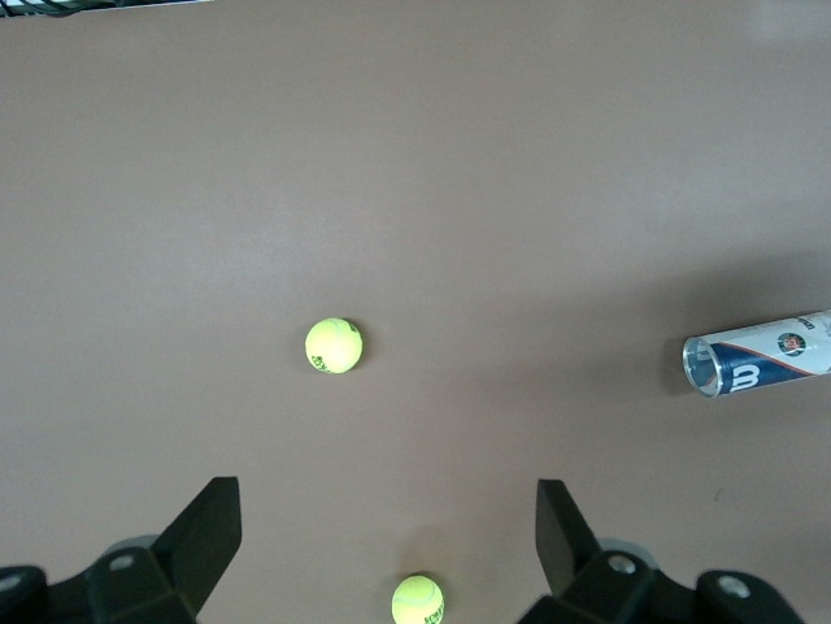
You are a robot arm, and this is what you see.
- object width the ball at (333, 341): 6.6 centimetres.
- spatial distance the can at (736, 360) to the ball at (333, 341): 47.0 centimetres.
